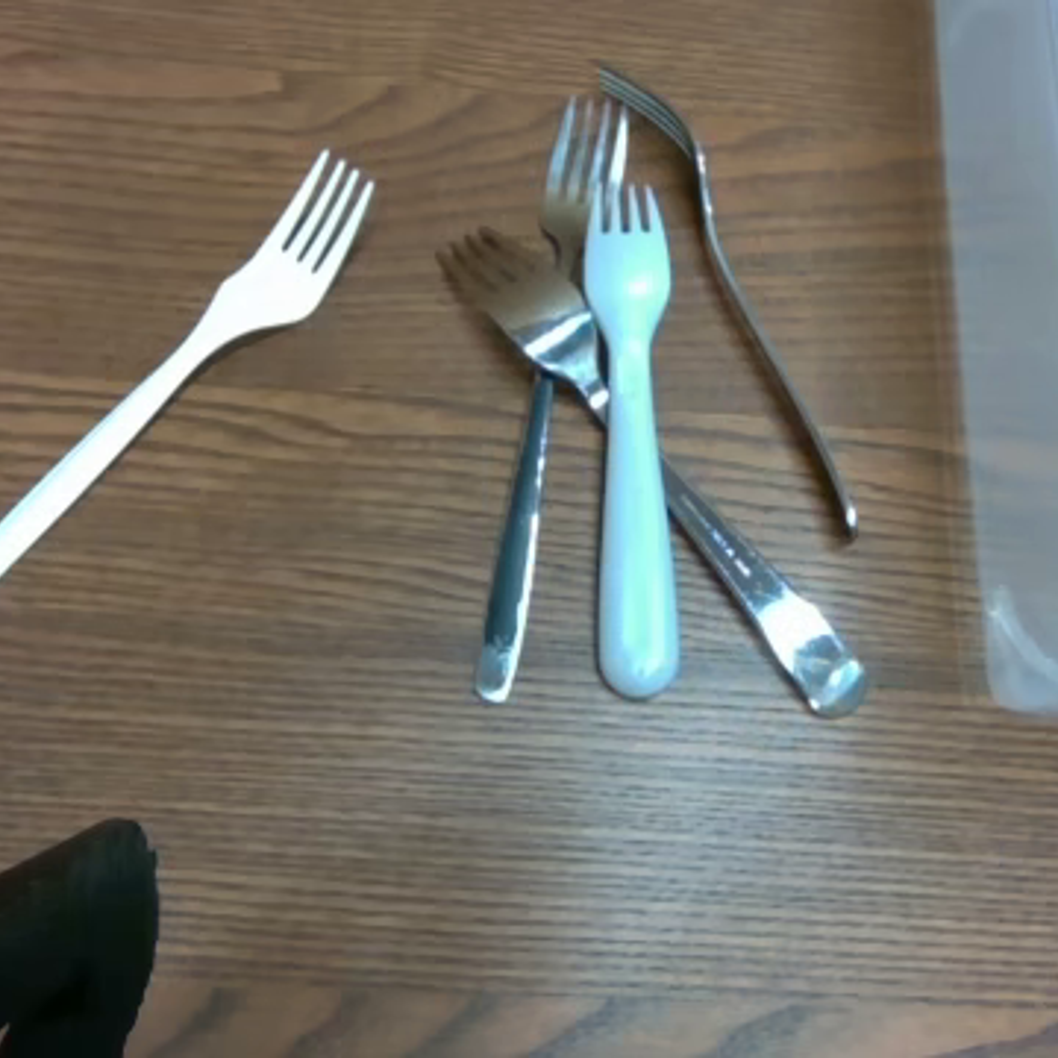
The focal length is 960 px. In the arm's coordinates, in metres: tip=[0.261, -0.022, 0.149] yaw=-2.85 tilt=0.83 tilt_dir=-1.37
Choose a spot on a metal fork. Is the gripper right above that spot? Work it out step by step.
Metal fork: pixel (618, 86)
Spot straight below the gripper: (556, 885)
Gap right in the image ~ 0.013 m
Gap up in the image ~ 0.261 m
Image right, in the arm's axes = (cos(yaw), sin(yaw)) = (cos(-2.85), sin(-2.85)) = (-0.958, -0.287)
Image up, in the arm's axes = (-sin(yaw), cos(yaw)) = (0.287, -0.958)
Move = gap right * image right + gap up * image up = 0.013 * (-0.958, -0.287) + 0.261 * (0.287, -0.958) = (0.062, -0.254) m
Goal = tip + move = (0.261, -0.022) + (0.062, -0.254) = (0.323, -0.276) m
Distance to move = sqrt(0.062**2 + (-0.254)**2) = 0.261 m
Lined up (within 0.02 m)? 0.261 >= 0.02, so no
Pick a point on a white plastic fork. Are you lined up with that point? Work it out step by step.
White plastic fork: pixel (627, 245)
Spot straight below the gripper: (556, 885)
Gap right in the image ~ 0.014 m
Gap up in the image ~ 0.179 m
Image right, in the arm's axes = (cos(yaw), sin(yaw)) = (cos(-2.85), sin(-2.85)) = (-0.958, -0.287)
Image up, in the arm's axes = (-sin(yaw), cos(yaw)) = (0.287, -0.958)
Move = gap right * image right + gap up * image up = 0.014 * (-0.958, -0.287) + 0.179 * (0.287, -0.958) = (0.038, -0.175) m
Goal = tip + move = (0.261, -0.022) + (0.038, -0.175) = (0.299, -0.197) m
Distance to move = sqrt(0.038**2 + (-0.175)**2) = 0.179 m
Lined up (within 0.02 m)? 0.179 >= 0.02, so no
